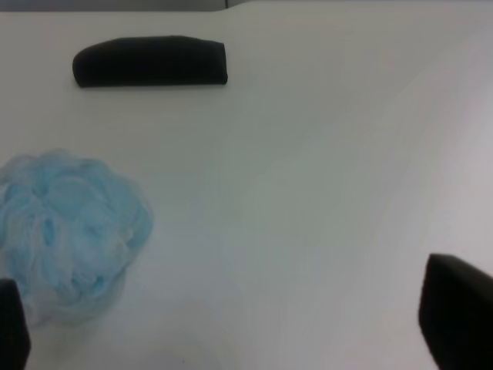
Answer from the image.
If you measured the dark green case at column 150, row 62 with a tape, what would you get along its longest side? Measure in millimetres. 169 millimetres
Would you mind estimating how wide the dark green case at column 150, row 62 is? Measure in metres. 0.052 metres
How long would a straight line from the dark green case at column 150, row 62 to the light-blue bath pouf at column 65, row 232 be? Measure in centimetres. 26.2 centimetres
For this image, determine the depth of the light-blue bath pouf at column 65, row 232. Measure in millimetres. 321 millimetres
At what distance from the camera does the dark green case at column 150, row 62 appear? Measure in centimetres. 52.0 centimetres
